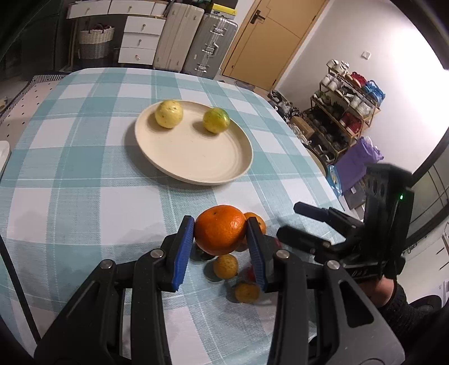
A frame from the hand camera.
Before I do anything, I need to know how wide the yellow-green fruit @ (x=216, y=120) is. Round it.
5 centimetres
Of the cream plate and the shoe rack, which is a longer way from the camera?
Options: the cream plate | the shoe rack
the shoe rack
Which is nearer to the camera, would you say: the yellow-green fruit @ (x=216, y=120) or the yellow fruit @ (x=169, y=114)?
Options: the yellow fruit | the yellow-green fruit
the yellow fruit
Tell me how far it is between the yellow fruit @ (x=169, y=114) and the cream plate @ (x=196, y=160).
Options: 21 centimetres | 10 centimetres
10 centimetres
